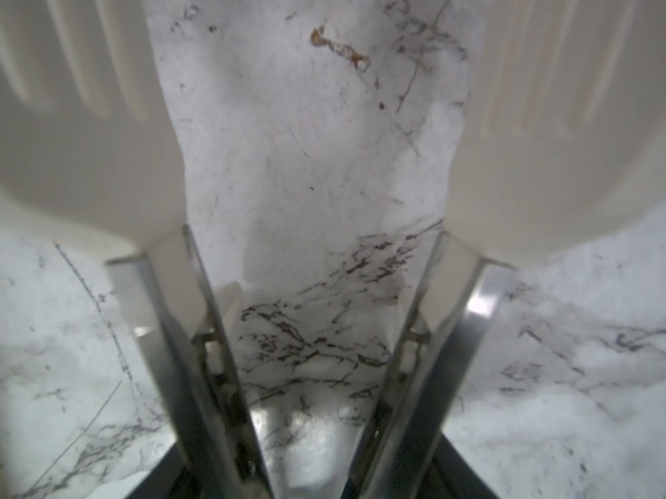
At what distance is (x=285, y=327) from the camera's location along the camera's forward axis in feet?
0.310

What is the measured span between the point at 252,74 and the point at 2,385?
0.431 ft

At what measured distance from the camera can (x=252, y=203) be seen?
0.287 ft

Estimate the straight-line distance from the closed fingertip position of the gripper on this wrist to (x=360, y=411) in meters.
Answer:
0.012

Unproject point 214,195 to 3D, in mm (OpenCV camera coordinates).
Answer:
(-38, -16, 86)

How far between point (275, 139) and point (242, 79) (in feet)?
0.062

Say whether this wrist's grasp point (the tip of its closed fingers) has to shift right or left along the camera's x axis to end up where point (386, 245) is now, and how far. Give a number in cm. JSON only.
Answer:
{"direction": "right", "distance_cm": 1.8}

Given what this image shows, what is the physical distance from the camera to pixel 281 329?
94 mm

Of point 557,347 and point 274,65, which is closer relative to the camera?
point 274,65

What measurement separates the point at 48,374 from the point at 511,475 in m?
0.170

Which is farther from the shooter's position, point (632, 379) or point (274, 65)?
point (632, 379)

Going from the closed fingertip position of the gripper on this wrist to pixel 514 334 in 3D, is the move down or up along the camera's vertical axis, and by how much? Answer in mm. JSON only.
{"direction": "up", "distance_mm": 21}

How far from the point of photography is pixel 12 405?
0.093 meters

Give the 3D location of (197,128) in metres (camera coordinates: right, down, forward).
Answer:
(-0.042, -0.035, 0.083)

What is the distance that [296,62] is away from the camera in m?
0.082

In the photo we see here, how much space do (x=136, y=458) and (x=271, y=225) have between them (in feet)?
0.309

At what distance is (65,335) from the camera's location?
0.090 meters

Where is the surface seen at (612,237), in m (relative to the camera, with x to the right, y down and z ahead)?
(0.091, -0.004, 0.098)

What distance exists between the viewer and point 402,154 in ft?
0.289

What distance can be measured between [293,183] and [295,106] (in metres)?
0.022

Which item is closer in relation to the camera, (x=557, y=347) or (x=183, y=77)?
(x=183, y=77)

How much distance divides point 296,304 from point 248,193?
0.037 meters

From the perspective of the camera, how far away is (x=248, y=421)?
73mm

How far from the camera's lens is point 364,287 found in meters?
0.094

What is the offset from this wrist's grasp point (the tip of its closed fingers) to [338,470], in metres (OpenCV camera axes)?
(0.003, 0.027, 0.008)
